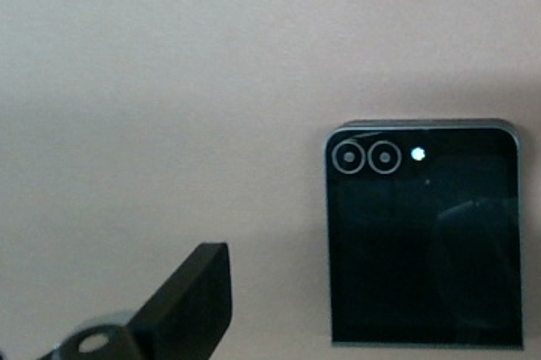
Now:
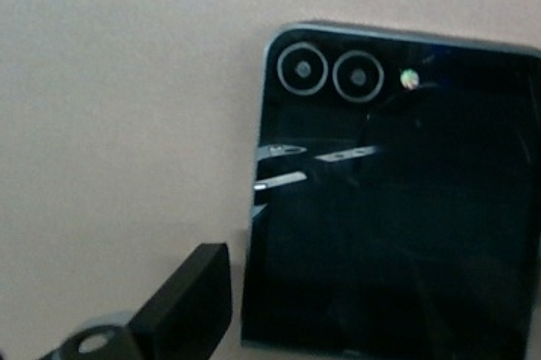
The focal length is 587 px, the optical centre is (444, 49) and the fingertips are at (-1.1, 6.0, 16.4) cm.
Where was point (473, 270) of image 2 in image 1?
[476, 278]
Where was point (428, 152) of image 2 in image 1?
[440, 197]
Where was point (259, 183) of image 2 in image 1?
[331, 233]
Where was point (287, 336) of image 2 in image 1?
[362, 331]
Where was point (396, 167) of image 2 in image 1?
[417, 212]
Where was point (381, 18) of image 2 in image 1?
[398, 112]
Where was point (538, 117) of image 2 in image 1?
[505, 168]
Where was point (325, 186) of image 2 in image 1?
[374, 232]
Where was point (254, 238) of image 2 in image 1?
[332, 272]
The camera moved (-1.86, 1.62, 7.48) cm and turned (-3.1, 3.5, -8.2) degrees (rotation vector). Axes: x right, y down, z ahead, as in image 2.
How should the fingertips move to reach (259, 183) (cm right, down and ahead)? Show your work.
In image 1: (331, 233)
Lens distortion: small
Corrected for the turn = (331, 233) rotated by (3.1, -3.5, 8.2) degrees = (272, 181)
Disparity in x = 272 − 259 = 13 px
Pixels from centre = 272 − 444 = -172 px
Depth = (focal length × move right − pixels from centre × move ahead) / disparity = (587 × (-1.86) − (-172) × 7.48) / 13 = (-1091.82 − (-1286.56)) / 13 = 194.74 / 13 = 15.0 cm
Right of the camera = (x − centre x) × depth / focal length = (259 − 444) × 15.0 / 587 = -4.7 cm
Down from the camera = (y − centre y) × depth / focal length = (183 − 49) × 15.0 / 587 = 3.4 cm
From the fingertips = (right, down, depth) − fingertips = (-4.7, 3.4, 15.0) − (-1.1, 6.0, 16.4) = (-3.6, -2.6, -1.4) cm
Between the fingers? no
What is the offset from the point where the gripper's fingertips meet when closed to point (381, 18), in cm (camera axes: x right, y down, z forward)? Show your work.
In image 1: (398, 112)
Lens distortion: small
Corrected for the turn = (398, 112) rotated by (3.1, -3.5, 8.2) degrees = (356, 71)
Disparity in y = 71 − 18 = 53 px
Pixels from centre = 71 − 49 = 22 px
Depth = (focal length × move down − pixels from centre × move ahead) / disparity = (587 × 1.62 − 22 × 7.48) / 53 = (950.94 − 164.56) / 53 = 786.38 / 53 = 14.8 cm
Right of the camera = (x − centre x) × depth / focal length = (381 − 444) × 14.8 / 587 = -1.6 cm
Down from the camera = (y − centre y) × depth / focal length = (18 − 49) × 14.8 / 587 = -0.8 cm
From the fingertips = (right, down, depth) − fingertips = (-1.6, -0.8, 14.8) − (-1.1, 6.0, 16.4) = (-0.5, -6.8, -1.6) cm
Between the fingers? no
